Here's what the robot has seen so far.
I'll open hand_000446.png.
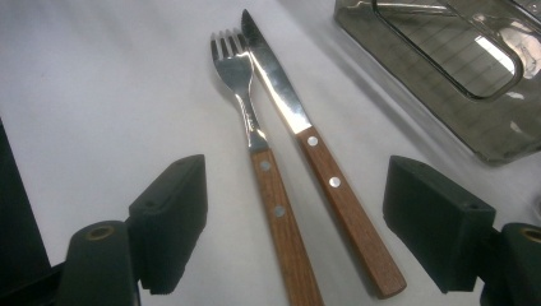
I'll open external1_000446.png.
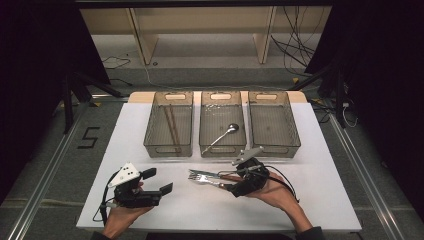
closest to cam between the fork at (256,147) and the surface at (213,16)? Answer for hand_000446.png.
the fork at (256,147)
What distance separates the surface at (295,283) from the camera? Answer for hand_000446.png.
13.8 cm
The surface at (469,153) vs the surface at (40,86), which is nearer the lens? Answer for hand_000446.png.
the surface at (469,153)
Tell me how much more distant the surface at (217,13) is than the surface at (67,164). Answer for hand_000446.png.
3.8 cm
